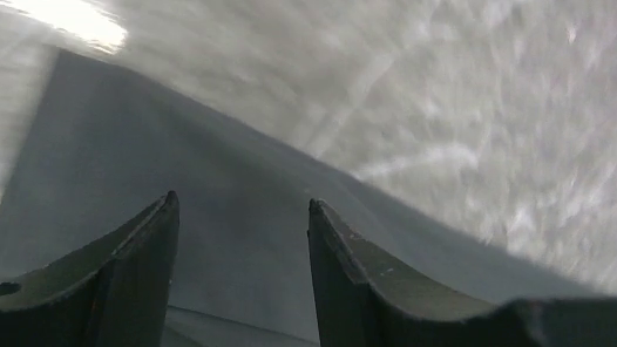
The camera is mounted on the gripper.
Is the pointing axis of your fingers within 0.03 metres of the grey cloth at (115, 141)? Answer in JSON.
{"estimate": false}

